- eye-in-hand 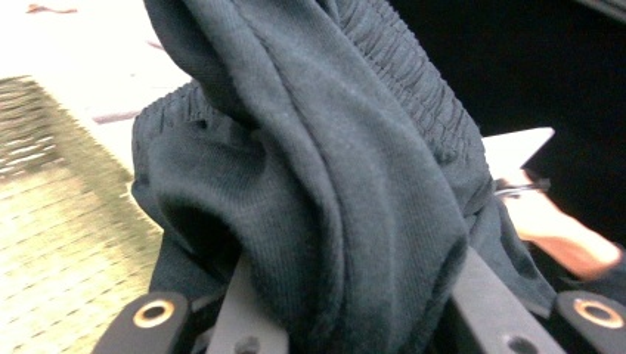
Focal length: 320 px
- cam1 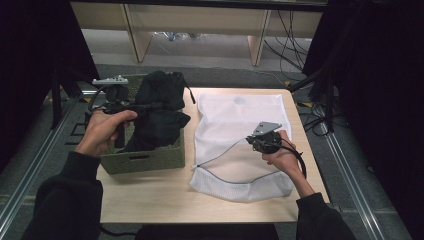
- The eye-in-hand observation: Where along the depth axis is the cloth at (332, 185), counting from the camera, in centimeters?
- 6.3 centimetres
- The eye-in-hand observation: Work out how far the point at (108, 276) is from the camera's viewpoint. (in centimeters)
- 31.1 centimetres
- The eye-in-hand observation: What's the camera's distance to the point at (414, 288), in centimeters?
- 6.5 centimetres
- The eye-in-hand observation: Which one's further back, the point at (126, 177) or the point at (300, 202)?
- the point at (126, 177)
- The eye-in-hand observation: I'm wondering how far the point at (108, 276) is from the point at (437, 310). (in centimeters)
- 34.2 centimetres
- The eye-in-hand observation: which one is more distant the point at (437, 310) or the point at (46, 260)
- the point at (46, 260)
